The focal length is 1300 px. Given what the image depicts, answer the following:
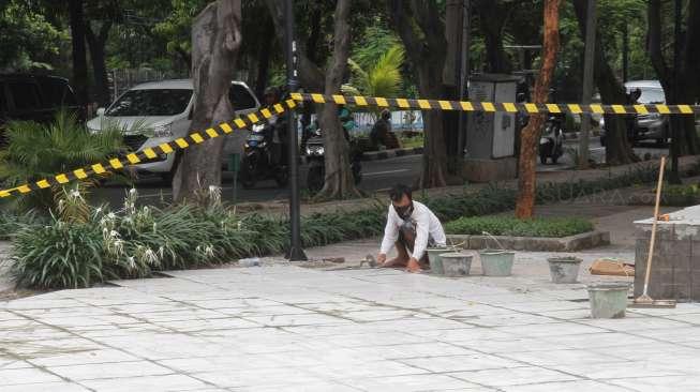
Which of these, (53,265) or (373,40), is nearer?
(53,265)

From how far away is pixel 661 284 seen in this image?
37.1 feet

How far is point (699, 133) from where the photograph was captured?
36375 mm

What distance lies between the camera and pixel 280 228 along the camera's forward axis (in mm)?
15203

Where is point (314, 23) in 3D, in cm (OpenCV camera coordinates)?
(-93, -456, 3422)

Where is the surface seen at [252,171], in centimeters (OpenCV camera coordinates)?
(-182, -45, 2422)

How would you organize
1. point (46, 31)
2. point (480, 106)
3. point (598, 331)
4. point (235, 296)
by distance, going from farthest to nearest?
point (46, 31) > point (480, 106) > point (235, 296) > point (598, 331)

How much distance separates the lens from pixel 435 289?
12.1m

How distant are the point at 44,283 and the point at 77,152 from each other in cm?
304

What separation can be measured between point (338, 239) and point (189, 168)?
86.2 inches

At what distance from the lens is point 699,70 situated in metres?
29.8

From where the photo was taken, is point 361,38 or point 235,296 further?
point 361,38

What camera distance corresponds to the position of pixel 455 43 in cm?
2547

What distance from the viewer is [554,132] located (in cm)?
3341

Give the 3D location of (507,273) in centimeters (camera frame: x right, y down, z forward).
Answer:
(157, 78, 1297)

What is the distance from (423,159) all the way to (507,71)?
6.46 meters

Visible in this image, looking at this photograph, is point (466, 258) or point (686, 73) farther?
point (686, 73)

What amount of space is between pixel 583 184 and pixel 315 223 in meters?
8.28

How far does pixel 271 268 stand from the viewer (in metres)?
13.7

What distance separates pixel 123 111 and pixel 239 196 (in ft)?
11.8

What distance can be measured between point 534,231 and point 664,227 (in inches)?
158

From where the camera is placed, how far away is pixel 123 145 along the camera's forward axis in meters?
15.8

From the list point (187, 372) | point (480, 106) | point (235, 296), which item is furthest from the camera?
point (480, 106)
